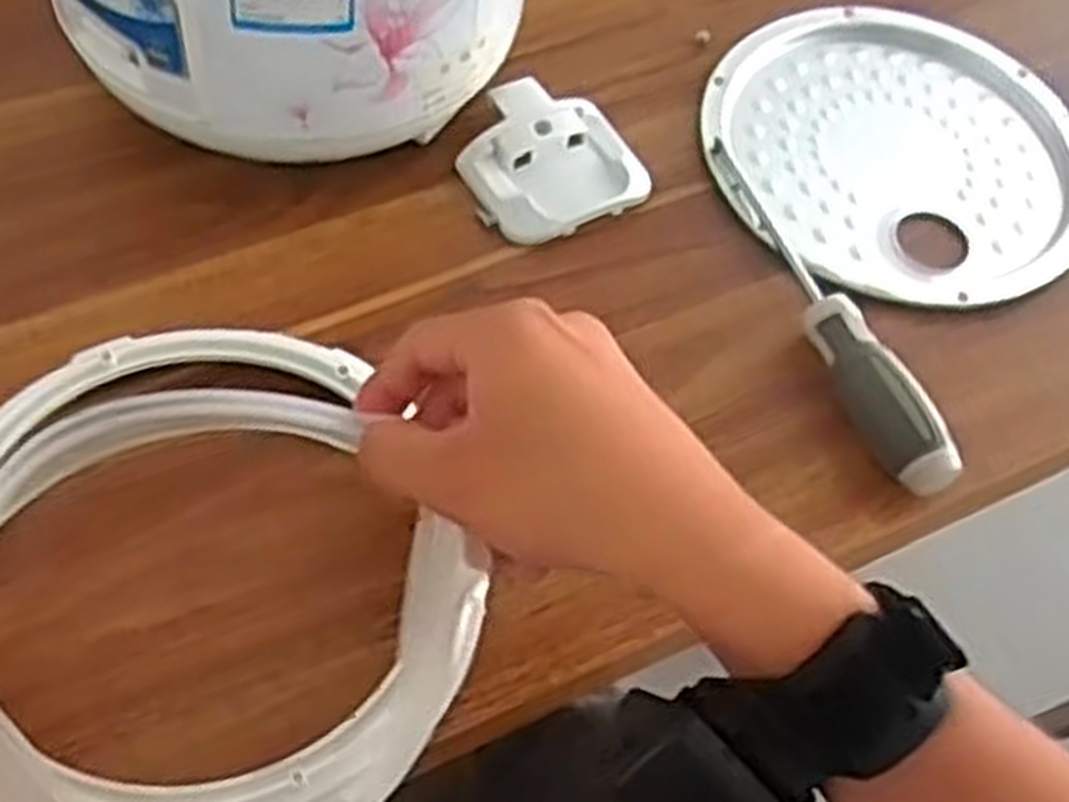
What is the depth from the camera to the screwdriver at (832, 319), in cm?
50.1
